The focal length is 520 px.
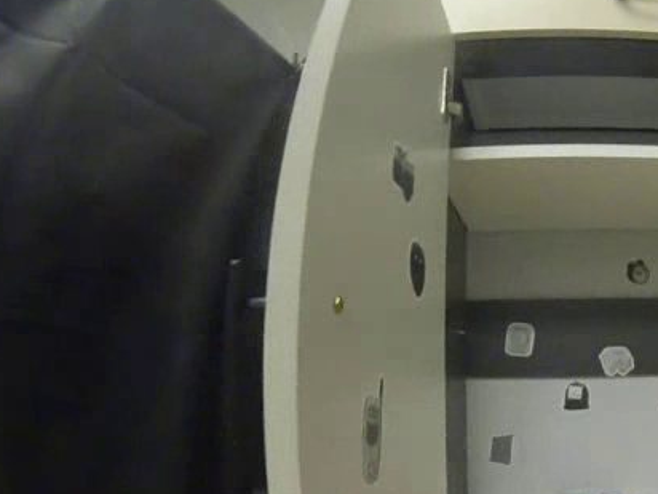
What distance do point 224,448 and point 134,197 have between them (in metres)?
0.472

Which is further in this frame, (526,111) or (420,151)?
(526,111)

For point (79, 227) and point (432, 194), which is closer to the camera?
point (432, 194)

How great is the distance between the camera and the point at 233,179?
95.4 cm

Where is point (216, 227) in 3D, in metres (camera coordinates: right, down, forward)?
(-0.201, -0.043, 0.892)

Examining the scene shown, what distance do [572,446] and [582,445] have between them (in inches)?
0.50

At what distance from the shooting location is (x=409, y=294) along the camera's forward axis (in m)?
0.316

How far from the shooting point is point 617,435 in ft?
1.690

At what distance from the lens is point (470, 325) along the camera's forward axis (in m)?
0.632

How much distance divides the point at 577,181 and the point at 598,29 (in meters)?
0.190

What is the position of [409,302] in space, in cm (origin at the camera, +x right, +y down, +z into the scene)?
(5.0, 4.0, 31.4)

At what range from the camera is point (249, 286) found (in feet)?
3.173

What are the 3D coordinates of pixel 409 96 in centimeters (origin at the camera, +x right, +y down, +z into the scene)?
(4.8, -11.8, 33.8)

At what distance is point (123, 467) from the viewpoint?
59.2 cm

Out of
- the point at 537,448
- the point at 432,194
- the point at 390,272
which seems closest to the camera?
the point at 390,272

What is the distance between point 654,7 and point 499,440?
0.624 m

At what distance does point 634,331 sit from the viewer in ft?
1.781

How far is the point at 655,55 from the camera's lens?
437mm

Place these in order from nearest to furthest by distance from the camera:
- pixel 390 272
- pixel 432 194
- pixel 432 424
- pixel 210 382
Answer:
pixel 390 272 < pixel 432 424 < pixel 432 194 < pixel 210 382

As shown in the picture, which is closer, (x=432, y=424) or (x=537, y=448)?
(x=432, y=424)

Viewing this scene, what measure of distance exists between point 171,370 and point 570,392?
0.570 m

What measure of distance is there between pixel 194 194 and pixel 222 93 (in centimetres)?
23.6

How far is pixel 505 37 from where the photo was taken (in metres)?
0.481
